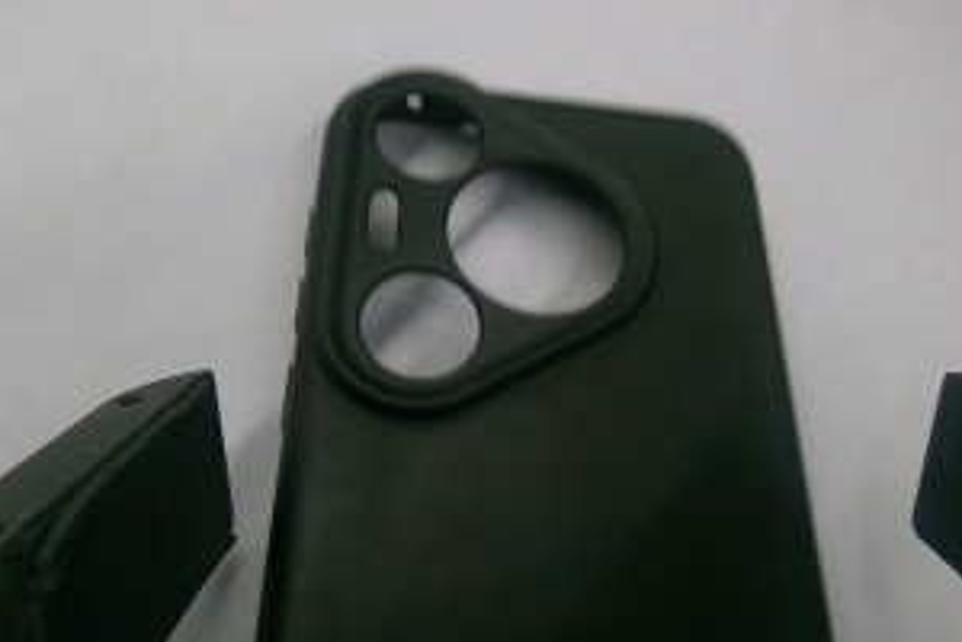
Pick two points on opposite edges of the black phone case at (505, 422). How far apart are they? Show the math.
Real size: about 7.6 cm
Edges: (286, 422), (793, 422)
Apparent size = 793 - 286 = 507 px
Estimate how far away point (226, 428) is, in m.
0.105
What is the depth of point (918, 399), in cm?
12.5
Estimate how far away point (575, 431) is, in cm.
10.0
